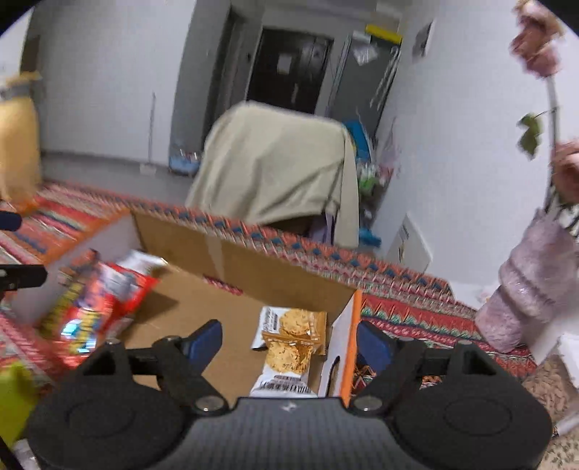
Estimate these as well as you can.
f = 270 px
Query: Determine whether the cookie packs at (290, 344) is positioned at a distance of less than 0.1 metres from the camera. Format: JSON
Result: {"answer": false}
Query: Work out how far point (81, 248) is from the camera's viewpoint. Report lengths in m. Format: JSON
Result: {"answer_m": 0.249}
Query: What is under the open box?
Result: A patterned tablecloth
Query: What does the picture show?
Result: Two black gripper fingers are in front of an open box holding packets, on a table with a patterned cloth.
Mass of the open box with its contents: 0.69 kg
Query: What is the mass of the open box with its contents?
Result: The open box with its contents has a mass of 0.69 kg.
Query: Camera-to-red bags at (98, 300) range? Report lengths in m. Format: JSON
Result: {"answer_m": 0.223}
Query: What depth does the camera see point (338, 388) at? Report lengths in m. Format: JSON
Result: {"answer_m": 0.189}
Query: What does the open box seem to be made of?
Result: Cardboard
